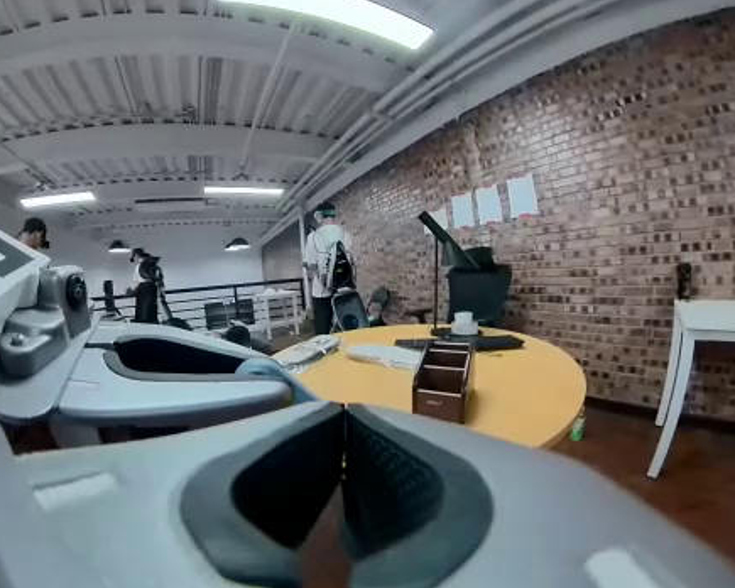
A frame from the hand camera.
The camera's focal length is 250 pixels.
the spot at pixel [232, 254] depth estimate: 5.10 m
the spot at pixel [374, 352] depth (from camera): 0.85 m
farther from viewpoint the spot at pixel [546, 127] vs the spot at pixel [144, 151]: The spot at pixel [144, 151]
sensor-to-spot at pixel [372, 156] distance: 3.11 m
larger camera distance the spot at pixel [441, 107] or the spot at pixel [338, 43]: The spot at pixel [441, 107]
